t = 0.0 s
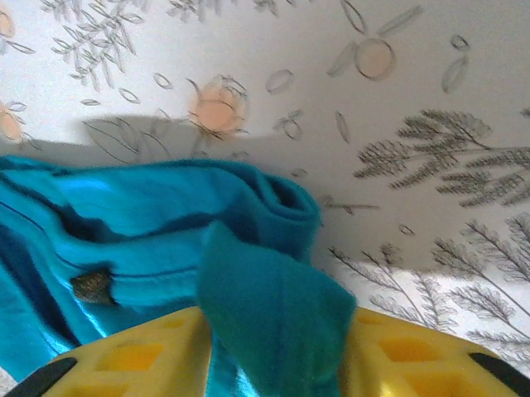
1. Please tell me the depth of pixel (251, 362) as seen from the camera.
Depth: 7.3 cm.
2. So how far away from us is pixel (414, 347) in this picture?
About 7.1 cm.
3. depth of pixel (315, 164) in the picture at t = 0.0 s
It's about 9.7 cm away.
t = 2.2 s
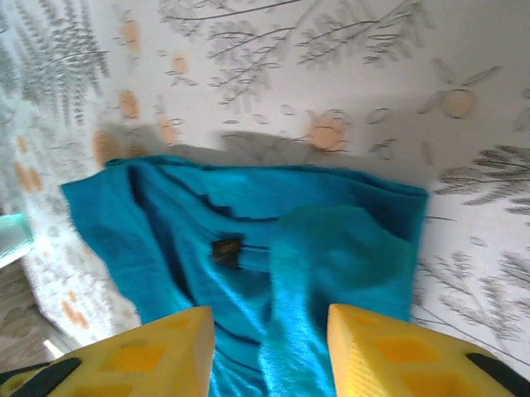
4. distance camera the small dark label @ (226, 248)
15.7 cm, roughly.
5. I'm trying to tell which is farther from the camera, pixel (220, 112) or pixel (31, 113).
That would be pixel (31, 113).
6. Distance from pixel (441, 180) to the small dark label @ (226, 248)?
About 9.7 cm apart.
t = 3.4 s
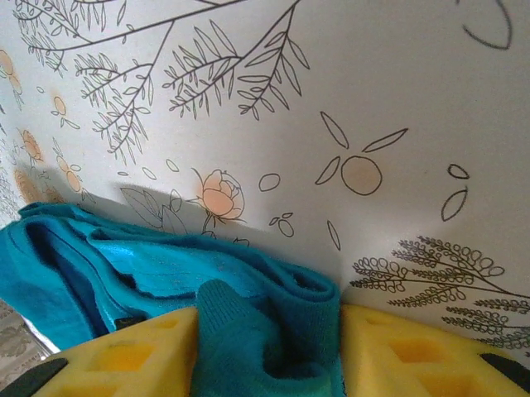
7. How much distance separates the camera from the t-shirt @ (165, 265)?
11.5 cm.
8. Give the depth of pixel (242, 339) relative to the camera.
Maybe 7.9 cm.
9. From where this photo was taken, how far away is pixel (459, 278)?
Close to 6.7 cm.
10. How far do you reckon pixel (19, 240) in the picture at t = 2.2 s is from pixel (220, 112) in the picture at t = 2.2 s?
approx 41.5 cm
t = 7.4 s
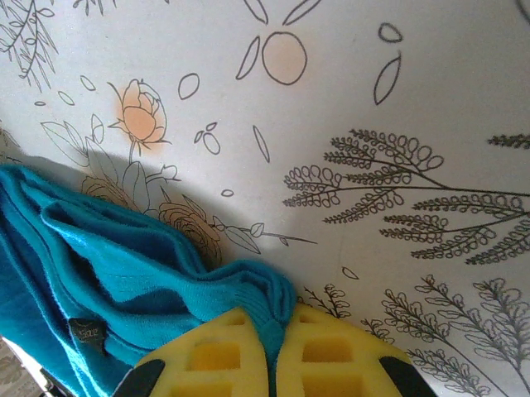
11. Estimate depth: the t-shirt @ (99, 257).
That's 9.9 cm.
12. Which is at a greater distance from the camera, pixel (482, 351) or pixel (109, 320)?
Looks like pixel (109, 320).
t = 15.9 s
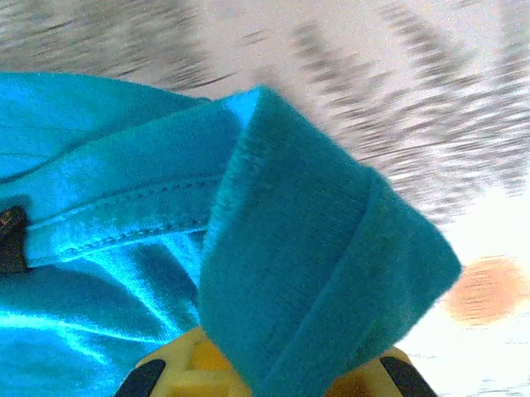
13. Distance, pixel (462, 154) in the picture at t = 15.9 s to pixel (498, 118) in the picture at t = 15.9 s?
Approximately 1.8 cm.
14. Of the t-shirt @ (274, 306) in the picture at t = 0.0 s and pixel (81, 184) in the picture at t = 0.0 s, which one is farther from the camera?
The farther one is pixel (81, 184) in the picture at t = 0.0 s.
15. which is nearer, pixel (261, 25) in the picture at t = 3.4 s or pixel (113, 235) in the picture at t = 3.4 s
Pixel (261, 25) in the picture at t = 3.4 s is nearer.
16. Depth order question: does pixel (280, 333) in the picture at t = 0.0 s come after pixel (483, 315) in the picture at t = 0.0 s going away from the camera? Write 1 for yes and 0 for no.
0
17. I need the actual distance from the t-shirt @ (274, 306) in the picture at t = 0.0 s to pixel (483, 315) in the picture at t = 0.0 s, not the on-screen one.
Just about 6.8 cm.
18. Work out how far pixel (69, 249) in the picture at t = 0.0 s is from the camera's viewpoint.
Its depth is about 11.9 cm.
